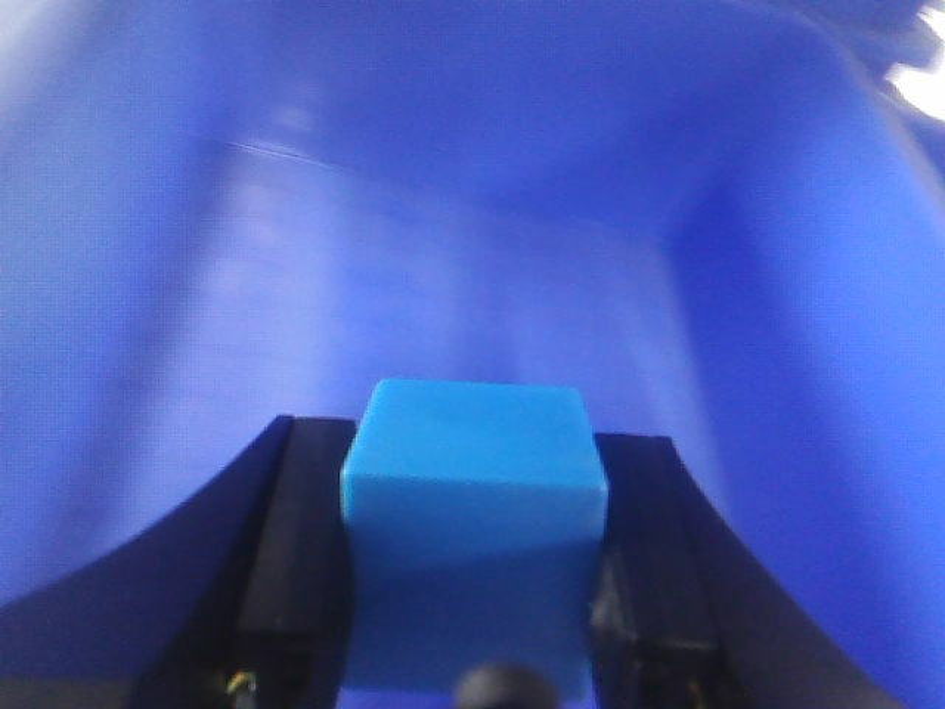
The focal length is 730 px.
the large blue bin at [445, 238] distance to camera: 44 centimeters
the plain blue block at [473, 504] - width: 3 centimeters
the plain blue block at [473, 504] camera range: 9 centimeters
